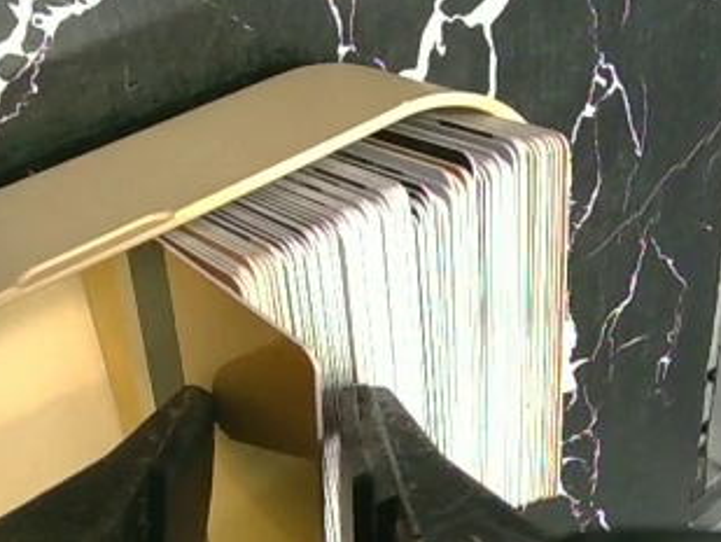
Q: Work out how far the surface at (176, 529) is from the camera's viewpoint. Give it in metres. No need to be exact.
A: ~0.10 m
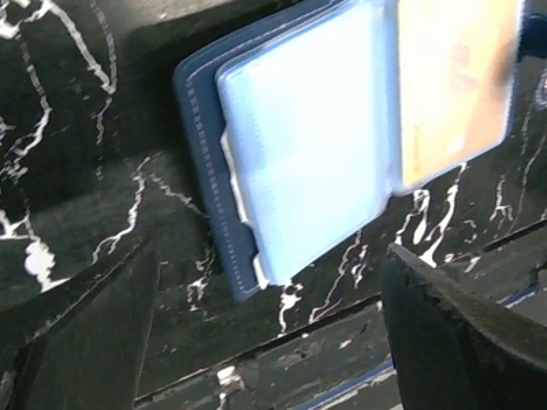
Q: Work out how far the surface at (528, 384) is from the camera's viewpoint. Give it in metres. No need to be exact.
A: ~0.06 m
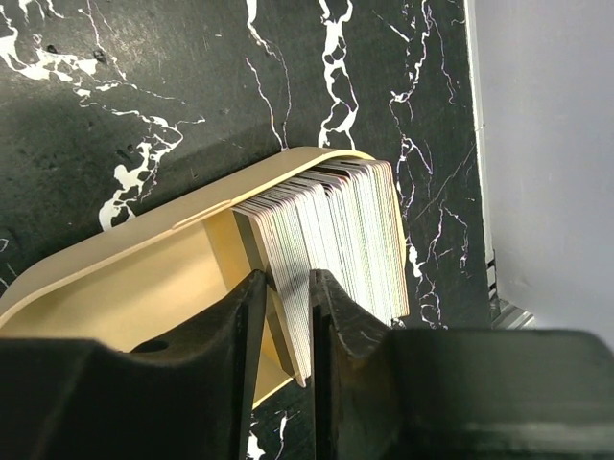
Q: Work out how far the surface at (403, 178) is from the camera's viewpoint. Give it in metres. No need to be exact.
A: ~0.26 m
